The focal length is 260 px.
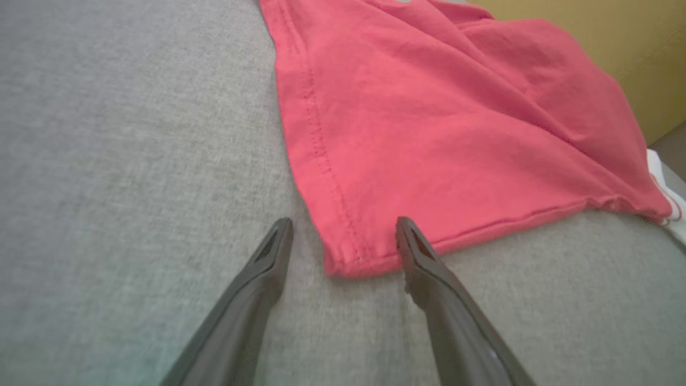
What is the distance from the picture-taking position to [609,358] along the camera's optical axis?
0.123m

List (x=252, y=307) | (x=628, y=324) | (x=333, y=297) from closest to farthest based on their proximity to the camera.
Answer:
(x=252, y=307) → (x=333, y=297) → (x=628, y=324)

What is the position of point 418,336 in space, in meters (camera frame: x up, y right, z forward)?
(-0.048, 0.028, 0.096)

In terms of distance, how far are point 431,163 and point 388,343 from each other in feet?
0.292

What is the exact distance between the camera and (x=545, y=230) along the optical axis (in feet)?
0.495

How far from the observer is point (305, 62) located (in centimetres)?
14.3

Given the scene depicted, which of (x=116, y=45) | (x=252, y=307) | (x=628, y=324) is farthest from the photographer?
(x=628, y=324)

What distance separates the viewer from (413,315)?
0.099 meters

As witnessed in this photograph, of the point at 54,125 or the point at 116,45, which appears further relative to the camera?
the point at 116,45

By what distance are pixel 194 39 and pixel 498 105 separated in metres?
0.203

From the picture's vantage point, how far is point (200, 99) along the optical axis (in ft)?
0.376

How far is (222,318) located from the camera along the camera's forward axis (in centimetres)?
6.4

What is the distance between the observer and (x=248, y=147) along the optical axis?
4.33 inches

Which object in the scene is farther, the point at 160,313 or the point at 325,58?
the point at 325,58

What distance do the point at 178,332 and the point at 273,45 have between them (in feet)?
0.513

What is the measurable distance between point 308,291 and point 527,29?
0.269m

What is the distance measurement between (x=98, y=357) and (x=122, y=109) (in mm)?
88

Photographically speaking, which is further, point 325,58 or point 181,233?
point 325,58

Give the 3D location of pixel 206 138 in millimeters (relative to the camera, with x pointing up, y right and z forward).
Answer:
(27, -55, 105)

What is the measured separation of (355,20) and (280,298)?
0.670 feet

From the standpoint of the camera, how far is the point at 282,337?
0.082 m

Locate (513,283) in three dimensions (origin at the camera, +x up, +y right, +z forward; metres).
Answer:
(-0.037, 0.080, 0.123)

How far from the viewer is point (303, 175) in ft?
0.365
